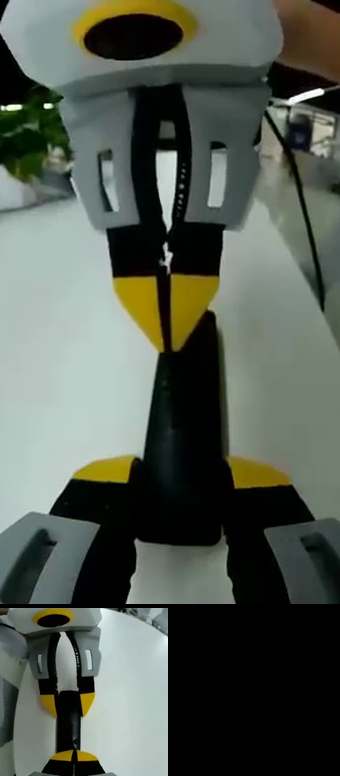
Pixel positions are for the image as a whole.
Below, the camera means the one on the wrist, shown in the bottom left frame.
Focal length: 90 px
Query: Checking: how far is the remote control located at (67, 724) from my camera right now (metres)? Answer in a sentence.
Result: From where the picture was taken, the remote control located at (67, 724) is about 0.136 metres away.
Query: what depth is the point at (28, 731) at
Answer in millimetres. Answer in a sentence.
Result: Measured from the camera, the point at (28, 731) is 133 millimetres away.
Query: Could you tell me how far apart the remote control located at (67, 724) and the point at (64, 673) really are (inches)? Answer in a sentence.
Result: Going straight from the remote control located at (67, 724) to the point at (64, 673) covers 4.0 inches.
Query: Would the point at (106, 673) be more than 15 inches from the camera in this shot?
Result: nope
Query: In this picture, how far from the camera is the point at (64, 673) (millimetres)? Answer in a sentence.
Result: The camera sees the point at (64, 673) at a depth of 185 millimetres.
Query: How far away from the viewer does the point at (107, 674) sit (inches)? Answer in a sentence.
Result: The estimated depth of the point at (107, 674) from the camera is 7.5 inches.
